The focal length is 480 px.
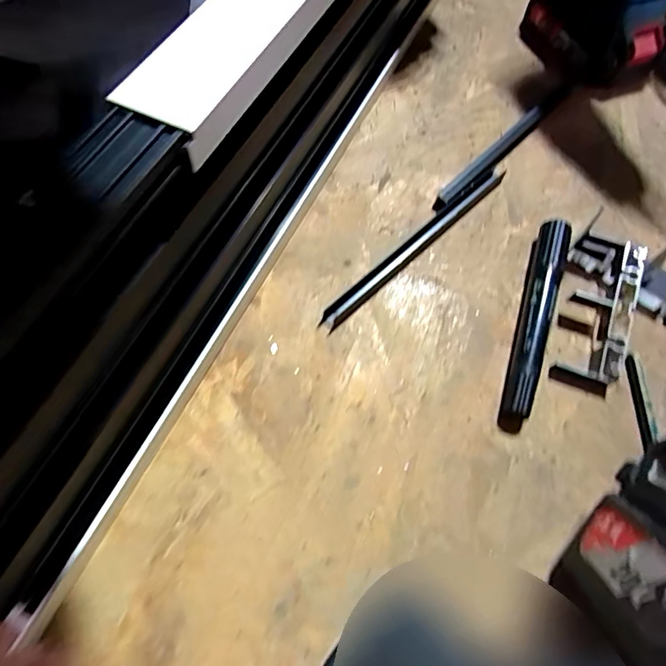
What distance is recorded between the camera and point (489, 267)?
32.2 centimetres

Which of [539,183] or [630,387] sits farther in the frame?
[539,183]

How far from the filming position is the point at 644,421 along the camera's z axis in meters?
0.276

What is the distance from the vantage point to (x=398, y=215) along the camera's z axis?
0.340 metres

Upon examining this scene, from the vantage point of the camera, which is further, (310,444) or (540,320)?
(540,320)

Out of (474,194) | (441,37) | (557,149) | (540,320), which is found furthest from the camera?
(441,37)

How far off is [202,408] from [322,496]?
0.081 m

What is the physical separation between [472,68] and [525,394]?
1.001 feet

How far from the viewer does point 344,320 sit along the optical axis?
0.971ft

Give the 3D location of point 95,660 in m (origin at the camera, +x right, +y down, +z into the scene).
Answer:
(-0.105, 0.145, 0.212)

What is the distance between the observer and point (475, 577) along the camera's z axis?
0.234m

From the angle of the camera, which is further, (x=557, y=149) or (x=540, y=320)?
(x=557, y=149)

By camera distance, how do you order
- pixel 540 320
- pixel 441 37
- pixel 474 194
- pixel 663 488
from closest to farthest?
pixel 663 488 → pixel 540 320 → pixel 474 194 → pixel 441 37

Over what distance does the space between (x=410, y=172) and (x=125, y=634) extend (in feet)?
1.076

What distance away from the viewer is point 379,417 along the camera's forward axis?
26.9cm

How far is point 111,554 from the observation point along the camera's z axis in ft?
0.758

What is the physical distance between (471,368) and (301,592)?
0.155 meters

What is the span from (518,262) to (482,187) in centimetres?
6.6

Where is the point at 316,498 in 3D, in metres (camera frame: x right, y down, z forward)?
(-0.008, 0.086, 0.247)

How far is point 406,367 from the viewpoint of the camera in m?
0.285

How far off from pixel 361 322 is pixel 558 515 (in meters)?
0.151

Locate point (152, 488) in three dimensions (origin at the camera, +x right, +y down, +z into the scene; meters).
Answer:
(-0.093, 0.080, 0.246)

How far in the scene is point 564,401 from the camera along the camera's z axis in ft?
0.927
